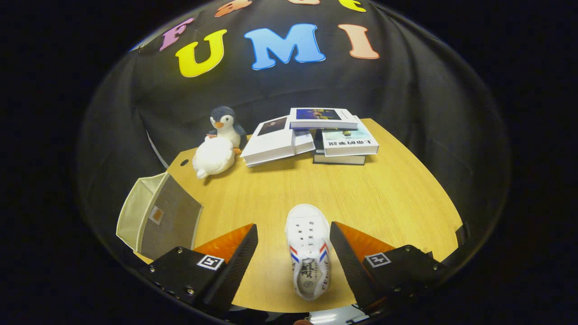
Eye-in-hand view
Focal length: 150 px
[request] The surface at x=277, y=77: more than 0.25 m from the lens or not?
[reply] yes
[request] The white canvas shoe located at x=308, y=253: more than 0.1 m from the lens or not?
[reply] yes
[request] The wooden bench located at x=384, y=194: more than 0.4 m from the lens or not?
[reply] no
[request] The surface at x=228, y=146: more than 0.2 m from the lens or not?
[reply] yes
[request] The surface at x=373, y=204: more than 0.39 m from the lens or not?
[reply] no
